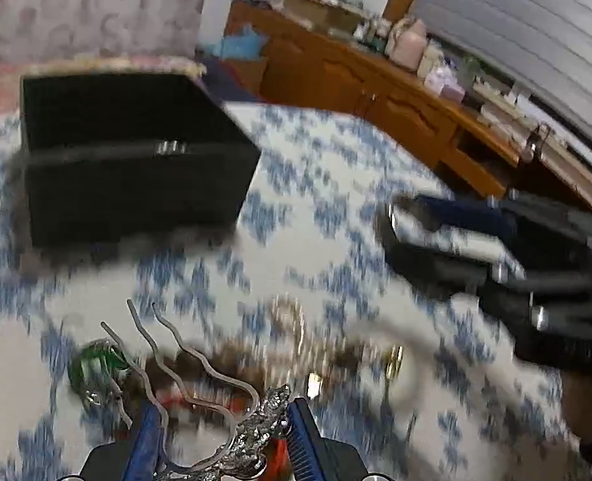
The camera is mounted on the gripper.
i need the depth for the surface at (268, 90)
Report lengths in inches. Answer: 76.4 inches.
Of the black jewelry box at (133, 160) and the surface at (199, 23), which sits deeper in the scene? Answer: The surface at (199, 23).
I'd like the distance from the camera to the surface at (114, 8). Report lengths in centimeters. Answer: 165.5 centimeters.
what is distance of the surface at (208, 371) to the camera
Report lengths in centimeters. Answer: 16.6 centimeters.
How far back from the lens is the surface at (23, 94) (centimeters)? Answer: 19.8 centimeters.
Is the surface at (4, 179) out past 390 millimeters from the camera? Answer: No.
